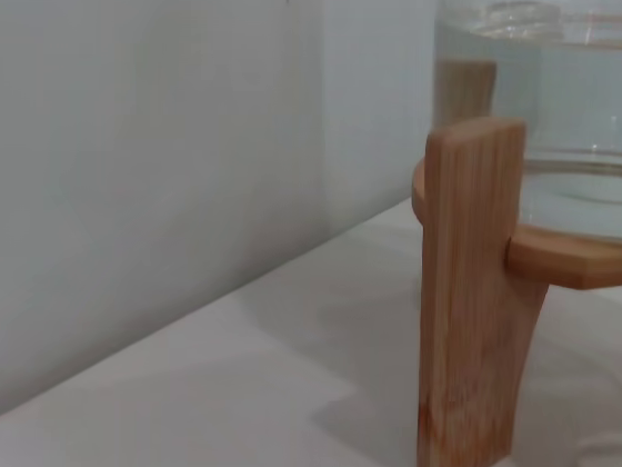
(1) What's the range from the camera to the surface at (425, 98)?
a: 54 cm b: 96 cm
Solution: a
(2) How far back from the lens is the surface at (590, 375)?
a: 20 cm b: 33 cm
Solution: b
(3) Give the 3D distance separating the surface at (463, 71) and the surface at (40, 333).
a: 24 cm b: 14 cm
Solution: a
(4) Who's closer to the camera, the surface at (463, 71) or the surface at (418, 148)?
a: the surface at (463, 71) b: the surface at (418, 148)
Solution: a
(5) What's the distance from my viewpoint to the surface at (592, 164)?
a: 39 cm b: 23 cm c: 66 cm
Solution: b
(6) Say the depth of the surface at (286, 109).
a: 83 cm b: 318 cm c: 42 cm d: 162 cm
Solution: c
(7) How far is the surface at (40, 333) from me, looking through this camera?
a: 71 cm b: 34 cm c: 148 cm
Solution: b
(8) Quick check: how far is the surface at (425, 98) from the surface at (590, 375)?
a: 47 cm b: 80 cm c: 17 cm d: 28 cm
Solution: d
